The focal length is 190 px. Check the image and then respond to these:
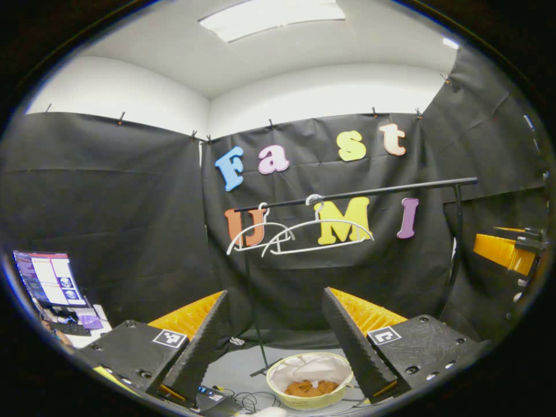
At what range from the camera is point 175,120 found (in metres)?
1.566

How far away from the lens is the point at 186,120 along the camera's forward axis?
5.561ft

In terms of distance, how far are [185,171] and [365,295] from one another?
1.475 m

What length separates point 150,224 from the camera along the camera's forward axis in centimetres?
88.7

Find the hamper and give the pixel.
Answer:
[277,383]

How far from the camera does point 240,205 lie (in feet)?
4.050

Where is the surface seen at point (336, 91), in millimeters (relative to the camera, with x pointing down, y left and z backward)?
(-1298, -558, -1423)

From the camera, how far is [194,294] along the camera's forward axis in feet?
3.296

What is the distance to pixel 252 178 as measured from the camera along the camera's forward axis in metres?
1.210

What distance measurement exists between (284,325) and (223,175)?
1.277 metres

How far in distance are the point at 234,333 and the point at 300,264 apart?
34.54 inches

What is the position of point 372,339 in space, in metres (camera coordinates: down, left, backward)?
(0.070, -0.045, -0.058)

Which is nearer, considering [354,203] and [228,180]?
[354,203]

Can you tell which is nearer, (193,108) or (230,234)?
(230,234)

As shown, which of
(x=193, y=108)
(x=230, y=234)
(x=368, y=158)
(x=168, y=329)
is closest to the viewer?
(x=168, y=329)

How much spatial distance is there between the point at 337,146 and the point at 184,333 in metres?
1.191

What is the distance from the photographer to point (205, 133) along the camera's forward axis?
1.918m

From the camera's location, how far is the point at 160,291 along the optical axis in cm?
81.5
